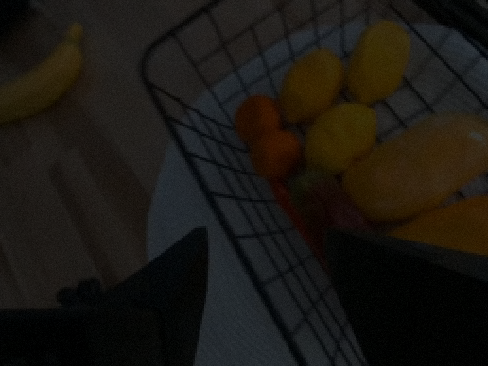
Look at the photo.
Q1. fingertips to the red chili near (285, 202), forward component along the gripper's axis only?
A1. Measured along the approach axis, the fingertips are short of the red chili near (285, 202) by 16.6 cm.

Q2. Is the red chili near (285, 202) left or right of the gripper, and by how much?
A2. For the fingers to line up with the red chili near (285, 202), the hand should shift 3.0 cm to the right.

